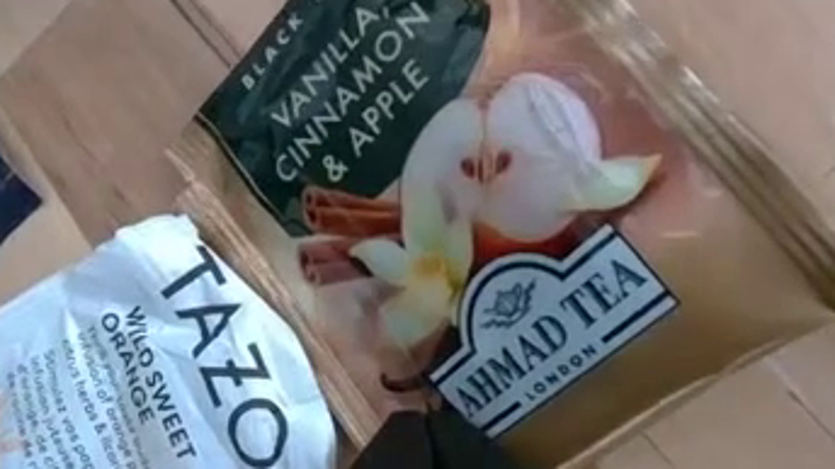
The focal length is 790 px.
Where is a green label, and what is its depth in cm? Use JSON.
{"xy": [360, 61], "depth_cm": 11.8}
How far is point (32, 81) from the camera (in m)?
0.14
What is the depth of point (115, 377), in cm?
12.2
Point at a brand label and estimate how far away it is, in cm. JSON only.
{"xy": [554, 314], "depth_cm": 10.7}
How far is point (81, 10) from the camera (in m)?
0.14
